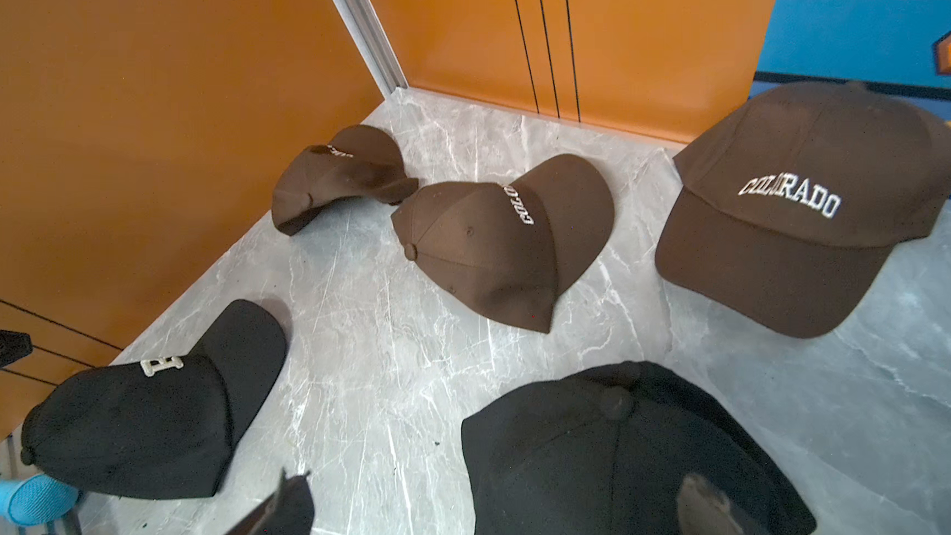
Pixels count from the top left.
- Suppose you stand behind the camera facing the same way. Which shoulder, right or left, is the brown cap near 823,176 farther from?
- left
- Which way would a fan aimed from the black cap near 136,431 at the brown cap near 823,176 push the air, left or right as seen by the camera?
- right
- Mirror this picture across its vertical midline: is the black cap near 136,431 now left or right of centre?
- right
